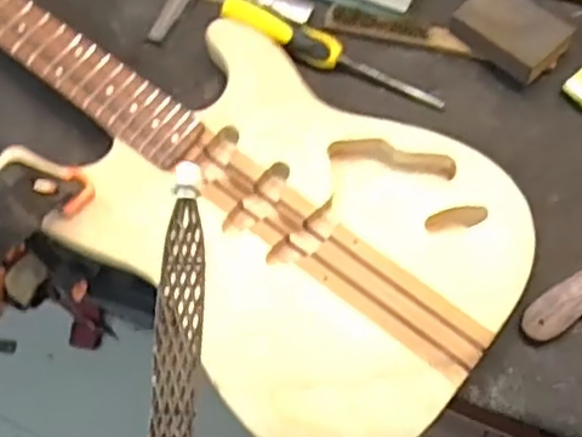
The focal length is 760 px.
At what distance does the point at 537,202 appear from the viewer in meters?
0.704

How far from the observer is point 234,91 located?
73.5cm

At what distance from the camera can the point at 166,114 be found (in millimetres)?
721

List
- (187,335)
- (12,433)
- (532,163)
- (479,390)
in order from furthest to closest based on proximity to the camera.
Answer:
(12,433)
(532,163)
(479,390)
(187,335)

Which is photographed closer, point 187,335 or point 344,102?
point 187,335

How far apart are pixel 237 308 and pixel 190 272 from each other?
0.160 metres

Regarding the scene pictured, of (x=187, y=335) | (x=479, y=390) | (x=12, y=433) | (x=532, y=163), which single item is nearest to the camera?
(x=187, y=335)

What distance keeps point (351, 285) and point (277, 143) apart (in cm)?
15.5

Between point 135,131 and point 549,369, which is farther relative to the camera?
point 135,131

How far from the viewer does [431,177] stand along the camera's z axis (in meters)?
0.705

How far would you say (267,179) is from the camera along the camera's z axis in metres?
0.706

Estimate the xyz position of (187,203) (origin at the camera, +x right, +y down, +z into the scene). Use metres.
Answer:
(-0.068, -0.010, 0.505)

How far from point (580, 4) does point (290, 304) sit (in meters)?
0.443

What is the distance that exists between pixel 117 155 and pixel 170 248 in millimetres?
243

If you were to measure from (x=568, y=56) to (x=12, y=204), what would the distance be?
546 mm

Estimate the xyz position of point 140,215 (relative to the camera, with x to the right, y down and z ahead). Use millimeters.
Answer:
(-137, -3, 696)

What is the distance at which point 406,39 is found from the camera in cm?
76.9

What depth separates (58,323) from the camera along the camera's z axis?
1474 mm

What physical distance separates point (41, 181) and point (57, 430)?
92.7 centimetres

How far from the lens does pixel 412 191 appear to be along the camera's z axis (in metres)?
0.700

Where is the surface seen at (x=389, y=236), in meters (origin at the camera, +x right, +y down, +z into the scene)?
(0.090, 0.016, 0.682)

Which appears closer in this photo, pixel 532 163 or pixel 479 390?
pixel 479 390

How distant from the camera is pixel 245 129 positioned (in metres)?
0.723
